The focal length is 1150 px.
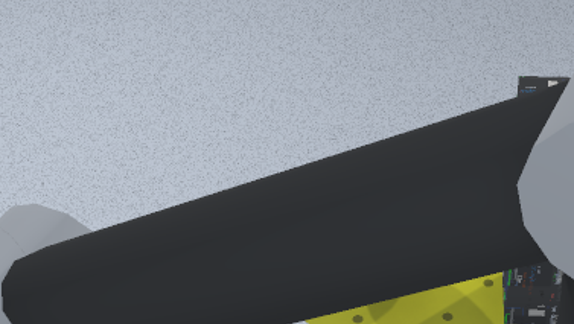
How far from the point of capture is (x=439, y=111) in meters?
2.168

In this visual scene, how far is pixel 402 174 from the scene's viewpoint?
39.7cm

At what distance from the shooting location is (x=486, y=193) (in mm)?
377

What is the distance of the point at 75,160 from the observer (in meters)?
2.123

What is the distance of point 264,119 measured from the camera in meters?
2.182

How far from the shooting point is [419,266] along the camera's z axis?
40.0 cm

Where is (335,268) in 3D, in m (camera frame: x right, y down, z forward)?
(0.018, 0.038, 0.414)

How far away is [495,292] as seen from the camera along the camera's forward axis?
998 mm

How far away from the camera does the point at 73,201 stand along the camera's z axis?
2.038 metres

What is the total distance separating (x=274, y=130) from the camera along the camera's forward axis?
2156mm
